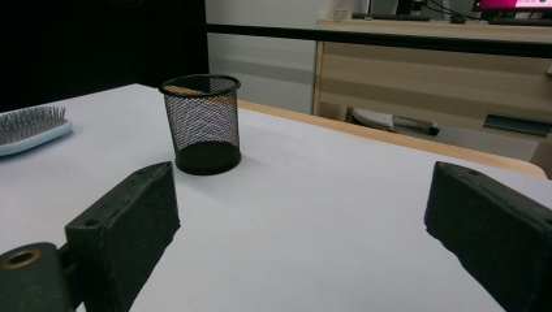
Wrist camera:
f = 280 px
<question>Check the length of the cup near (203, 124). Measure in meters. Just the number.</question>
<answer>0.126</answer>
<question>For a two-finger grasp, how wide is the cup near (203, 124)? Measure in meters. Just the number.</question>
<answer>0.074</answer>
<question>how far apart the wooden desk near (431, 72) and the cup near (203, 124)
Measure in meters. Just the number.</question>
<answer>1.255</answer>
